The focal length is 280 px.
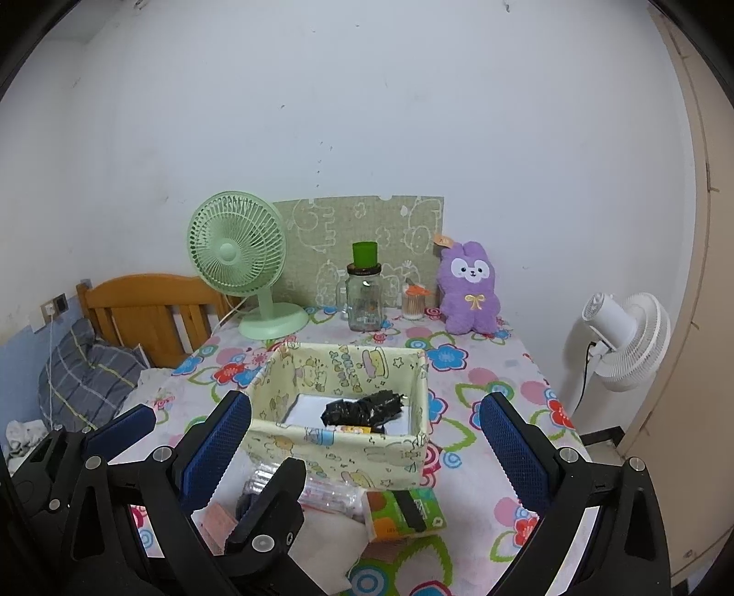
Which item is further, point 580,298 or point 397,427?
point 580,298

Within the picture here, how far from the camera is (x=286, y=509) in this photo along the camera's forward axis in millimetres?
77

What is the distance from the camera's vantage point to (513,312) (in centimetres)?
70.7

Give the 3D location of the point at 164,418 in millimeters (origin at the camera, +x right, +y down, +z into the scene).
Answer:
(-326, 170, 354)

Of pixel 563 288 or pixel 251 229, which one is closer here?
pixel 251 229

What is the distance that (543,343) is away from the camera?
73.4 centimetres

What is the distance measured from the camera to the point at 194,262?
50.2 centimetres

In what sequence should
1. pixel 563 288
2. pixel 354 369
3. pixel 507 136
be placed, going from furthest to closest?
pixel 563 288 → pixel 507 136 → pixel 354 369

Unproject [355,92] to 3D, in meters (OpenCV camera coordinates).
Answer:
(-0.021, -0.524, 0.517)

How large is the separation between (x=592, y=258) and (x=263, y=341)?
2.970ft

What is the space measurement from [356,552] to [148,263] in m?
0.99

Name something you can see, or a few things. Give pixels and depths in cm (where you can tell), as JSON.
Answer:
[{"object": "purple plush rabbit", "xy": [469, 289], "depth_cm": 57.0}, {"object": "yellow fabric basket", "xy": [339, 452], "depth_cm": 24.2}, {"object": "white folded cloth", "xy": [325, 546], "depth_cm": 18.6}, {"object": "small printed pack", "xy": [351, 429]}, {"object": "green tissue pack", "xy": [403, 514], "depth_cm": 20.9}, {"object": "white fan", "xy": [628, 339]}]

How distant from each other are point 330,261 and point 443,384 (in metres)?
0.42

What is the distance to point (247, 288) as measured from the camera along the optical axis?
0.53 metres

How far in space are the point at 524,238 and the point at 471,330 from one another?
291mm

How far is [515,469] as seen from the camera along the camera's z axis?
0.07 meters

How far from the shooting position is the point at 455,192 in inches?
23.73

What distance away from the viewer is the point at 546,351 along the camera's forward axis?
74.3 cm
